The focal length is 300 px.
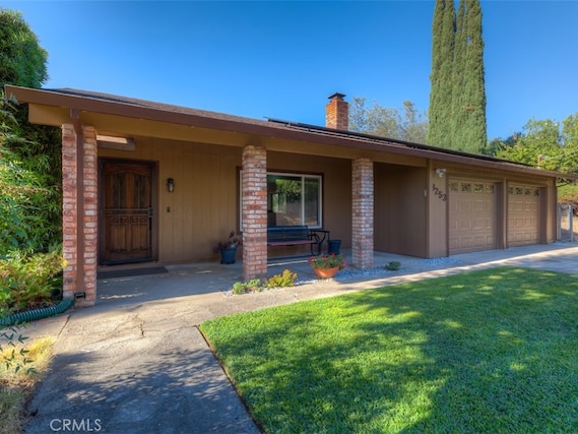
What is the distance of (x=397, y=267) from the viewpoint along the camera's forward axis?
6102 mm

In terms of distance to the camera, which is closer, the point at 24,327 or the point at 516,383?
the point at 516,383

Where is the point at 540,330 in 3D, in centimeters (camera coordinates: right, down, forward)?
(253, 114, 295)

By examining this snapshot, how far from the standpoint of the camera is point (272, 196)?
7.89 metres

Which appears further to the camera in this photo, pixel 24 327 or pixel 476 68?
pixel 476 68

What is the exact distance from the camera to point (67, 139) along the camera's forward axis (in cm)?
391

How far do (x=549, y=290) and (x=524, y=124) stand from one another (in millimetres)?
26847

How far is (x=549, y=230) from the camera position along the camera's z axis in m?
10.6

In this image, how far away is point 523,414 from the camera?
178 cm

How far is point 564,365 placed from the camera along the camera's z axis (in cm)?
229

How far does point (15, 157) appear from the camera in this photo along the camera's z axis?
3792 millimetres

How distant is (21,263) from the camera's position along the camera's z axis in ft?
12.4

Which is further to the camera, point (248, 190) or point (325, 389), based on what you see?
point (248, 190)

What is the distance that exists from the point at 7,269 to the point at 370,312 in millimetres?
4099

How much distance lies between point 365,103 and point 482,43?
9.55 m

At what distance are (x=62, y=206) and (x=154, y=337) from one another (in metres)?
2.50

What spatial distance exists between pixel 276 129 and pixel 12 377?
3.91 metres

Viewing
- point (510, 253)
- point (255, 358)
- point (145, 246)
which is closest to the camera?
point (255, 358)

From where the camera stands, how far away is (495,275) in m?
5.38

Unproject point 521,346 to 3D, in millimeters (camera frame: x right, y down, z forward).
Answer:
(2082, 1153, 2640)

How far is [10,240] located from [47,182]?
3.32m

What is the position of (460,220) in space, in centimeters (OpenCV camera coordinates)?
(479, 8, 829)

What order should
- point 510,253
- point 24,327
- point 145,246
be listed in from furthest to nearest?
point 510,253, point 145,246, point 24,327
